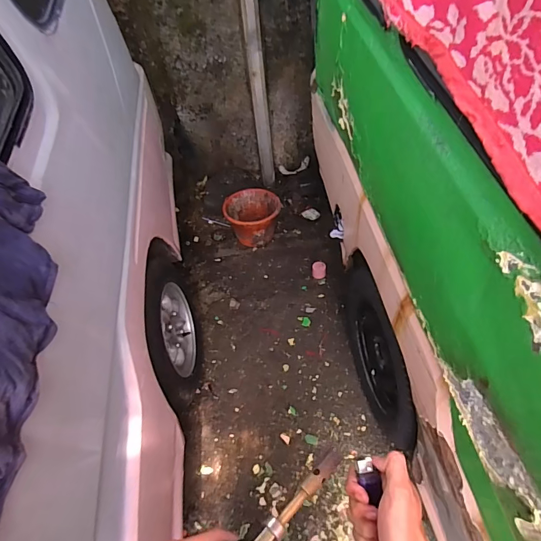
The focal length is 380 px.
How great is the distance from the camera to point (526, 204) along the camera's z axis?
0.410 m

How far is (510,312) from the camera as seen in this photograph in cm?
48.2

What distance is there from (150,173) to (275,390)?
0.899 metres

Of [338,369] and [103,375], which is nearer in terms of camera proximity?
[103,375]

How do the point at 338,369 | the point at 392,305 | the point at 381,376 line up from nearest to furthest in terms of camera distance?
the point at 392,305
the point at 381,376
the point at 338,369

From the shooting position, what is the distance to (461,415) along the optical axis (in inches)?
25.55

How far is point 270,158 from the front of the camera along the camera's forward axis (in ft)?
6.616

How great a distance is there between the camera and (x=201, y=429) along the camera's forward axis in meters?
1.402

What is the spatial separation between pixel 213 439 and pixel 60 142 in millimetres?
1072

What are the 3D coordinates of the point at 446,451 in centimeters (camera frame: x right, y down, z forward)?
(33.8, 34.6, 73.6)

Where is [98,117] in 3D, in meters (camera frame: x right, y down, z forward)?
(-0.429, -0.380, 0.957)

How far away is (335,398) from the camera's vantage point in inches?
55.90

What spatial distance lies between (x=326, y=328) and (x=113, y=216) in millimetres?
968

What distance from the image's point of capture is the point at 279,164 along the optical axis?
7.071 ft

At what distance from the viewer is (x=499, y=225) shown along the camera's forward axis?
1.607 ft

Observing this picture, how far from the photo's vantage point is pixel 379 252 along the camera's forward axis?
0.908 meters

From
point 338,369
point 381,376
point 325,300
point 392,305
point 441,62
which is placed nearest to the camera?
point 441,62

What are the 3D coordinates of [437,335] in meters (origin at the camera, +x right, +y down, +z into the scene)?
(0.298, 0.117, 0.687)

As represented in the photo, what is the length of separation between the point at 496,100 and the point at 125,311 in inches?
31.80

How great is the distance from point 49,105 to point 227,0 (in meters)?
1.125

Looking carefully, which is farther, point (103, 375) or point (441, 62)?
point (103, 375)

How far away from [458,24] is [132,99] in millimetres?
1028

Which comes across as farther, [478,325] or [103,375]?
[103,375]
